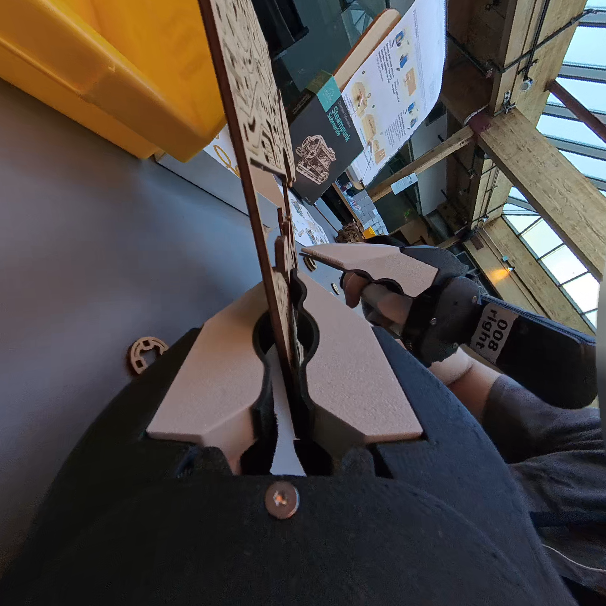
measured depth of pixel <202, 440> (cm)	6.3
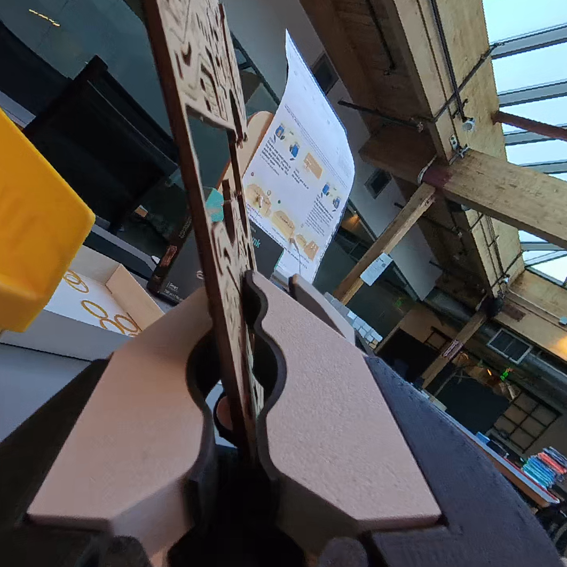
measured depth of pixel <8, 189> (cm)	27.8
